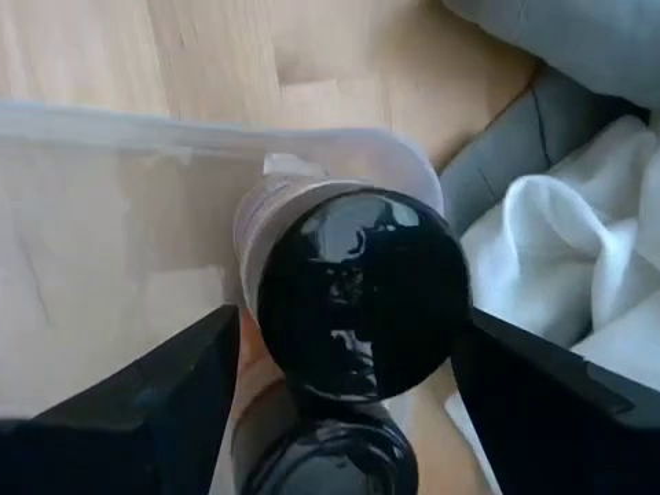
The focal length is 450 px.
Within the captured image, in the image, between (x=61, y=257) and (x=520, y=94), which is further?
(x=520, y=94)

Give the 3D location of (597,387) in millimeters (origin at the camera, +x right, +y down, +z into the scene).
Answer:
(38, 20, 65)

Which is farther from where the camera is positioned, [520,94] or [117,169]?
[520,94]

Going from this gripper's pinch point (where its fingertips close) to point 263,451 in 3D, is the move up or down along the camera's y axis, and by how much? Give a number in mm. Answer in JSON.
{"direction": "down", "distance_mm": 24}

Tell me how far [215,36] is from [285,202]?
0.107m

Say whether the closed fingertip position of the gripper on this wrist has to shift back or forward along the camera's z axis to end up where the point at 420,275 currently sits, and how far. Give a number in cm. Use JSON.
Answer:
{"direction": "back", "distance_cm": 2.1}

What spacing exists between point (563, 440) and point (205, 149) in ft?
0.527

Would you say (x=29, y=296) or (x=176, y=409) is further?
(x=29, y=296)

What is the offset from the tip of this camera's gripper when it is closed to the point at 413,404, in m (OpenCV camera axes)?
(0.037, 0.062, 0.120)

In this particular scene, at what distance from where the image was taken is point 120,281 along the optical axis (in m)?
0.187

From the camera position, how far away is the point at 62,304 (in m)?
0.183

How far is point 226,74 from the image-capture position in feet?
0.592

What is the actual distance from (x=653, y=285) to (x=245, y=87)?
176 mm

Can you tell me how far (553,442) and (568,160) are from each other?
173 millimetres

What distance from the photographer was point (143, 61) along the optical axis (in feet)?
0.566

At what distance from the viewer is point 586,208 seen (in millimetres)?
167

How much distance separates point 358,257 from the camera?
86mm

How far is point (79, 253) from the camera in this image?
181mm

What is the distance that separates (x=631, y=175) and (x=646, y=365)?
7.9cm

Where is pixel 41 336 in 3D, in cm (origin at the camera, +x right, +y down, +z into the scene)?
(-12.4, 3.8, 18.4)

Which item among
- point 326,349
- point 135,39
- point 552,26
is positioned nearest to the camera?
point 326,349

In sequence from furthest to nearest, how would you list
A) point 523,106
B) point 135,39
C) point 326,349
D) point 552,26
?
point 523,106
point 135,39
point 552,26
point 326,349

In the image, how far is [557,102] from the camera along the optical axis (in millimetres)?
209

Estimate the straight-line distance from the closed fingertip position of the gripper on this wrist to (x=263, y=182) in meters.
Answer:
0.090

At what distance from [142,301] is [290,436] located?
125mm

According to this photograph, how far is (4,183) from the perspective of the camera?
17.0cm

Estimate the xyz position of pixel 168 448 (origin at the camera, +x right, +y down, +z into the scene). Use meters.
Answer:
(-0.022, 0.028, 0.060)
